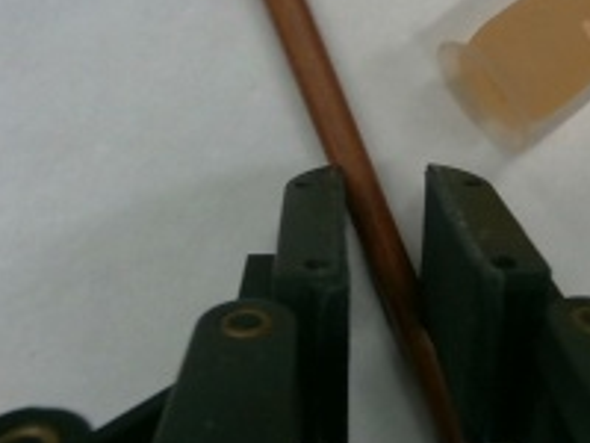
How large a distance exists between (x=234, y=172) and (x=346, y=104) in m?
0.023

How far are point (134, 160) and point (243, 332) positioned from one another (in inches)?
2.13

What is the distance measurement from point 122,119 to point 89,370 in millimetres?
44

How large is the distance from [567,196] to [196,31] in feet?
0.233

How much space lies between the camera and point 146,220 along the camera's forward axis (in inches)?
4.44

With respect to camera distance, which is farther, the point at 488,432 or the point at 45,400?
the point at 45,400

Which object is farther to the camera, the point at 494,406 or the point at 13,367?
the point at 13,367

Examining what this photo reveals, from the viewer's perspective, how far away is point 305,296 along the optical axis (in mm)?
71

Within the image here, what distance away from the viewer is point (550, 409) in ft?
0.231

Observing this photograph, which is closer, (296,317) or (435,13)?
(296,317)

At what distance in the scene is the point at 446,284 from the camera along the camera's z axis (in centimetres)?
8.3

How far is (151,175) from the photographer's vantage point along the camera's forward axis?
11.3cm

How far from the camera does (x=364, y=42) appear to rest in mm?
110

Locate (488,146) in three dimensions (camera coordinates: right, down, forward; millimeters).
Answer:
(34, -13, 109)

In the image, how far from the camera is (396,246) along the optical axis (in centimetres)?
10.5

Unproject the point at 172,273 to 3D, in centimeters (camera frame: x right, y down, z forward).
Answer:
(-2.1, 0.9, 11.3)

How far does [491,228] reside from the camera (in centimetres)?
7.7

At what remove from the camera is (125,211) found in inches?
4.44

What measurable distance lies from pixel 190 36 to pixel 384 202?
45 mm

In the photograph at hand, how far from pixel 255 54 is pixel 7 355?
0.221 ft

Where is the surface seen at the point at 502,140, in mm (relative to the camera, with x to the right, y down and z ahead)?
(36, -14, 109)
